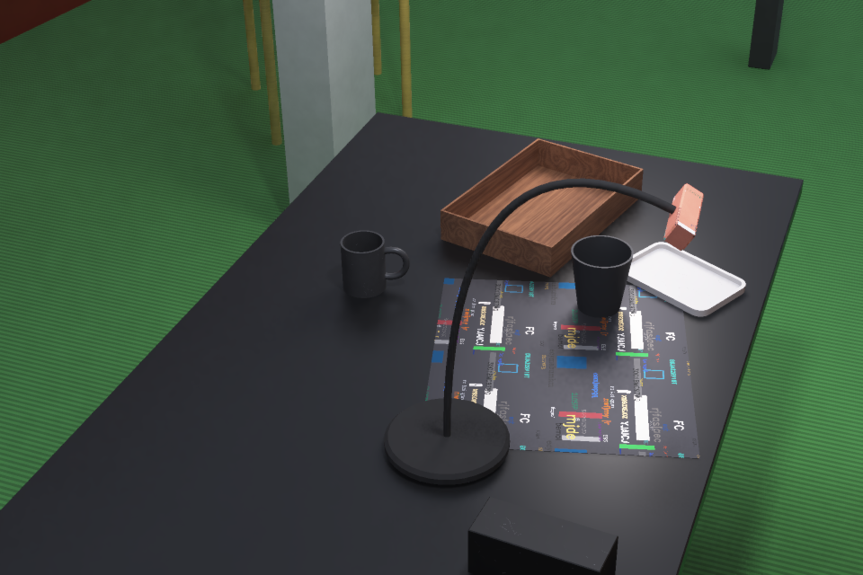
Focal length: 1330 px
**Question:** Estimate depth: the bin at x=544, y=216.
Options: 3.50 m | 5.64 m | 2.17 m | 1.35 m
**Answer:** 2.17 m

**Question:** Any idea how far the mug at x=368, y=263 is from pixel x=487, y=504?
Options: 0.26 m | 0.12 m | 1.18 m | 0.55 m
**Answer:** 0.55 m

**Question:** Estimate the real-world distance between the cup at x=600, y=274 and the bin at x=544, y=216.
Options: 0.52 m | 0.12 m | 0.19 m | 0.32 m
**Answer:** 0.32 m

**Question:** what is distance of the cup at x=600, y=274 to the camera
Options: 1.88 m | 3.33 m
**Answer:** 1.88 m

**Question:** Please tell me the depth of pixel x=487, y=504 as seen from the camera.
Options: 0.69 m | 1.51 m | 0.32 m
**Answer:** 1.51 m

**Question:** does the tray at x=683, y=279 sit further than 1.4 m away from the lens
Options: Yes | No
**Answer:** Yes

